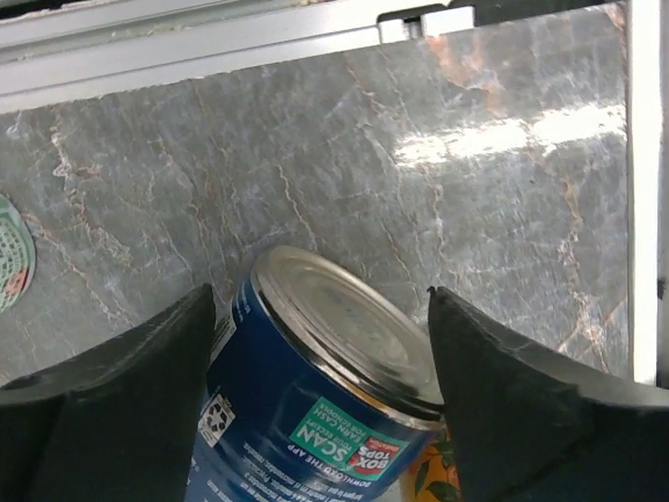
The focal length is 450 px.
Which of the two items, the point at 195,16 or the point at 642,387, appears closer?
the point at 642,387

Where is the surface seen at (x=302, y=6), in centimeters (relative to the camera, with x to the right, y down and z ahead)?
(-1.6, -12.1, 22.2)

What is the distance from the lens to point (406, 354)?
0.163 metres

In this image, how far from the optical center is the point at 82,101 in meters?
0.187

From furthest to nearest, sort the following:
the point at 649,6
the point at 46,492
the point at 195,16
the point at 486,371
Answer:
the point at 195,16, the point at 649,6, the point at 486,371, the point at 46,492

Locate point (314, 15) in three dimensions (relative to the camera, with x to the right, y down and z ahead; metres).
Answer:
(-0.010, -0.115, 0.221)

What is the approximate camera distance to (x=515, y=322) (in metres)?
0.200

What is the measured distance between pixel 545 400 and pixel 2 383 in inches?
9.85

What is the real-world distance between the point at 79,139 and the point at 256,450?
5.84 inches

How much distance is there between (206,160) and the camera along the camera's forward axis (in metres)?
0.190

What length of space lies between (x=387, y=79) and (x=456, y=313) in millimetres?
102

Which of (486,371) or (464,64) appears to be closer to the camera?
(486,371)

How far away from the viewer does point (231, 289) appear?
0.202 metres

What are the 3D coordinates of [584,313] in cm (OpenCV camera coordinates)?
(10.9, 2.7, 19.7)

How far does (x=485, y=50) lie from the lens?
0.175m

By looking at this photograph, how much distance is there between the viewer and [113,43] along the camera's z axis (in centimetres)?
22.7

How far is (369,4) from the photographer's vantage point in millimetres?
219

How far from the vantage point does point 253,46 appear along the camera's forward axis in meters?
0.221

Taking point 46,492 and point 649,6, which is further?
point 649,6

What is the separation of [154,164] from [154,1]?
0.307 feet

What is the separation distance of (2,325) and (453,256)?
0.700 ft

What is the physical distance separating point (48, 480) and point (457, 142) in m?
0.169

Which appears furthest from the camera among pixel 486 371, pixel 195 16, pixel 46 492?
pixel 195 16
